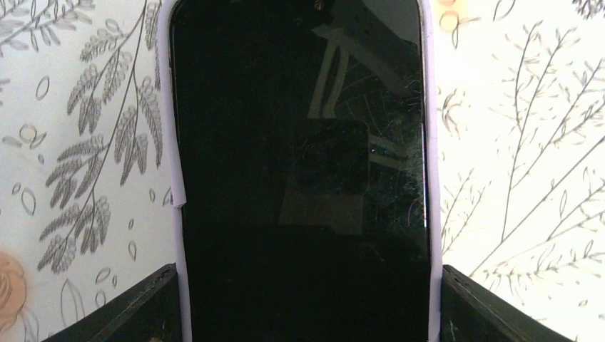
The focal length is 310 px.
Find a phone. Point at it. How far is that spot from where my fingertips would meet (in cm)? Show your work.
Where the fingertips would meet: pixel (309, 281), depth ≈ 9.5 cm
Phone: pixel (303, 102), depth ≈ 9.4 cm
Forward = object depth − fingertip depth = 9.4 − 9.5 = -0.1 cm
Right of the fingertips ≈ -0.2 cm
Down from the fingertips ≈ -5.5 cm
Distance = √(forward² + right² + down²) = √((-0.1)² + (-0.2)² + (-5.5)²) = 5.5 cm
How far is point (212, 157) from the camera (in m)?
0.098
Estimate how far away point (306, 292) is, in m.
0.097
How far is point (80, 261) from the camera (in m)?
0.105
